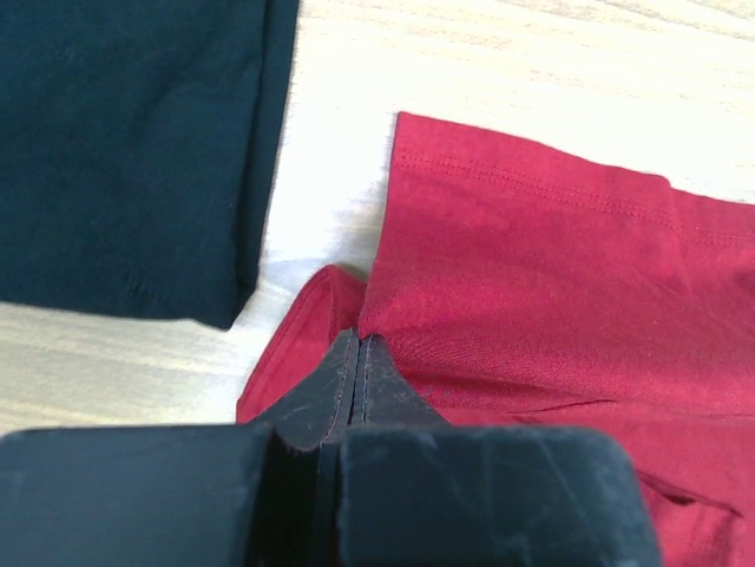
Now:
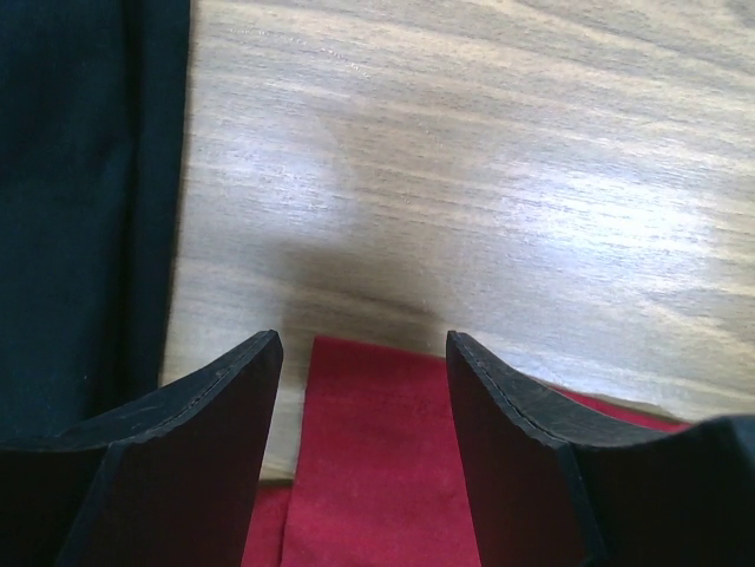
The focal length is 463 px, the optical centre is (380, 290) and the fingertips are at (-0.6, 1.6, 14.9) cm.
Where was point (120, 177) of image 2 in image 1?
[254, 82]
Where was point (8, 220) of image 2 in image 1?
[179, 107]
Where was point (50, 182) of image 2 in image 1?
[208, 83]
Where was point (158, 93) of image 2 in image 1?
[280, 30]
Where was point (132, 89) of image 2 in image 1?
[266, 25]
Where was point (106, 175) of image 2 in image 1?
[244, 80]
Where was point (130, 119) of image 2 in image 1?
[263, 44]
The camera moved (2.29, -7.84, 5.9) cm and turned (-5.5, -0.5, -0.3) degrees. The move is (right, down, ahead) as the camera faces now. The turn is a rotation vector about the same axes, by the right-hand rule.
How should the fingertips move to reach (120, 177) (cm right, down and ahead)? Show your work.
In image 1: (254, 82)
Lens distortion: small
Without the rotation = (254, 82) rotated by (5.5, 0.5, 0.3) degrees = (253, 26)
Parallax in y = 26 - 177 = -151 px
Pixels from centre = 26 - 290 = -264 px
Depth = (focal length · move down - pixels from centre · move ahead) / parallax = (463 · (-7.84) - (-264) · 5.9) / (-151) = (-3629.92 - (-1557.6)) / (-151) = -2072.32 / (-151) = 13.7 cm
Right of the camera = (x - centre x) · depth / focal length = (120 - 380) · 13.7 / 463 = -7.7 cm
Down from the camera = (y - centre y) · depth / focal length = (177 - 290) · 13.7 / 463 = -3.3 cm
From the fingertips = (right, down, depth) - fingertips = (-7.7, -3.3, 13.7) - (-0.6, 1.6, 14.9) = (-7.1, -4.9, -1.2) cm
Is that point where the fingertips would close? no
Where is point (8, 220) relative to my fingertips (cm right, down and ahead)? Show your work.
In image 1: (179, 107)
Lens distortion: small
Without the rotation = (179, 107) rotated by (5.5, 0.5, 0.3) degrees = (176, 53)
Parallax in x = 176 - 8 = 168 px
Pixels from centre = 176 - 380 = -204 px
Depth = (focal length · move right - pixels from centre · move ahead) / parallax = (463 · 2.29 - (-204) · 5.9) / 168 = (1060.27 - (-1203.6)) / 168 = 2263.87 / 168 = 13.5 cm
Right of the camera ≈ -11.0 cm
Down from the camera ≈ -2.1 cm
From the fingertips = (right, down, depth) - fingertips = (-11.0, -2.1, 13.5) - (-0.6, 1.6, 14.9) = (-10.4, -3.7, -1.4) cm
Is that point where the fingertips would close? no
